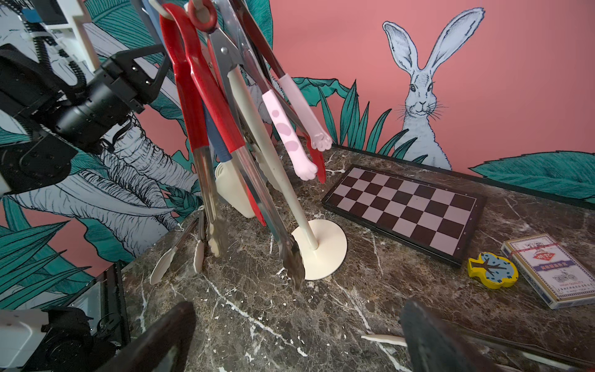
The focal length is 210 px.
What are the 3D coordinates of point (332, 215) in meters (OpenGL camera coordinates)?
(0.091, -0.055, -0.501)

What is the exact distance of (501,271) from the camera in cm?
30.8

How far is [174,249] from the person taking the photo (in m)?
0.581

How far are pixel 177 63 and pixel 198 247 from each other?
1.460 ft

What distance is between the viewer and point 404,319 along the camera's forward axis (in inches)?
3.65

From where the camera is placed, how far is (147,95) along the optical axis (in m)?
0.322

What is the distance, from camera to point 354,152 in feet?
2.108

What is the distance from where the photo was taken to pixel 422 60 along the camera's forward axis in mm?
422

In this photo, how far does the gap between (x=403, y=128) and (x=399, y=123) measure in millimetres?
14

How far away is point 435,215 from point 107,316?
2.520ft

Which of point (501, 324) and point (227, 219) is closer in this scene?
point (501, 324)

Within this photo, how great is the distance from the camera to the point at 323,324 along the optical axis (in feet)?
1.152

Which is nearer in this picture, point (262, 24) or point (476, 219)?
point (476, 219)

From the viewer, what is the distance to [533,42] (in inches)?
12.27

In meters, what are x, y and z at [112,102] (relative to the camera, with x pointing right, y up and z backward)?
(-0.272, 0.123, -0.310)

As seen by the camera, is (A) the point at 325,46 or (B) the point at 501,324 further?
(A) the point at 325,46

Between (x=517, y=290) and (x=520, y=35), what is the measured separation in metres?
0.355

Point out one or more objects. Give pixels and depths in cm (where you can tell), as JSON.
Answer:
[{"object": "card box", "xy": [553, 267]}, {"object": "yellow toy", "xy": [493, 270], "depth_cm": 31.3}]
